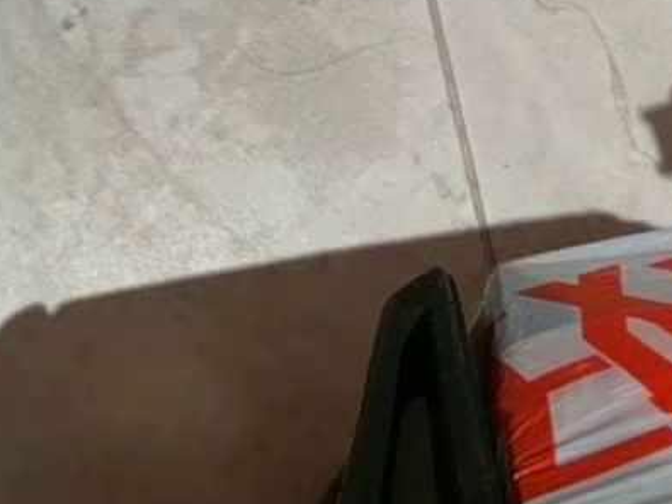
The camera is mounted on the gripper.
Along the viewing direction, how far away is the point at [569, 45]? Report lengths in centimeters. Use a full sentence. Answer: The photo places the point at [569, 45] at a depth of 41.9 cm.
Along the viewing direction, how far away is the point at [50, 17]? Report lengths in centimeters. Use a full sentence. Answer: The photo places the point at [50, 17] at a depth of 36.0 cm.
Along the viewing direction, how far away is the point at [528, 455]? Report lengths in centimeters. Use a full sentence. Answer: The photo places the point at [528, 455] at a depth of 10.0 cm.
Along the viewing direction, how far away is the point at [354, 82]? Report lengths in centimeters. Use a full sentence. Answer: The photo places the point at [354, 82] at a depth of 39.2 cm.
Along the viewing direction, how far away is the point at [186, 453]? Report lengths in centimeters. Use a full sentence. Answer: The photo places the point at [186, 453] at a depth of 36.2 cm.
Along the viewing direction, how far away is the point at [650, 24]? Report lengths in centimeters. Use a full sentence. Answer: The photo places the point at [650, 24] at a depth of 43.1 cm.
At what distance from the camera does the point at [182, 232] appear? Report lengths in centimeters. Use a full sentence. Answer: The camera is separated from the point at [182, 232] by 36.8 cm.
